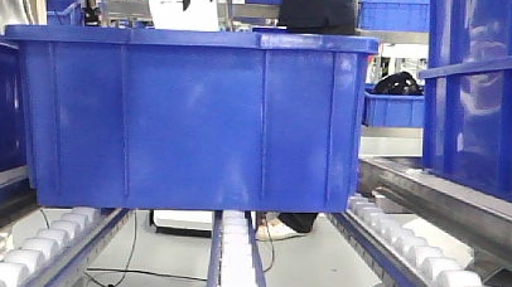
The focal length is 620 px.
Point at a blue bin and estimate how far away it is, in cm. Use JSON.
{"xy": [245, 120], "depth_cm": 61.5}
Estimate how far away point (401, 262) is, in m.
0.536
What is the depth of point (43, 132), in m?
0.618
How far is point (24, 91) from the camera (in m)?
0.612
